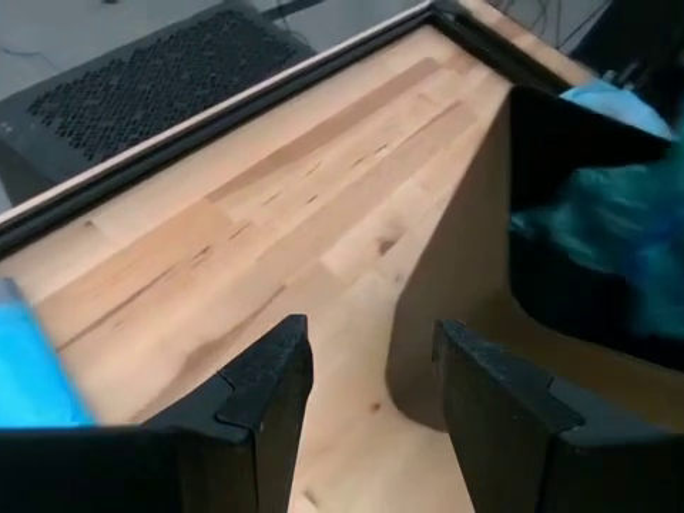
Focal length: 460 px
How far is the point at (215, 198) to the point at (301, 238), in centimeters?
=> 9.9
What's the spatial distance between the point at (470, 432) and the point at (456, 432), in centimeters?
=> 0.7
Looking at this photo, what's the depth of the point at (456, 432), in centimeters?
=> 9.2
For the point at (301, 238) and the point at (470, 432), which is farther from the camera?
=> point at (301, 238)
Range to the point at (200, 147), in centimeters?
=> 51.0
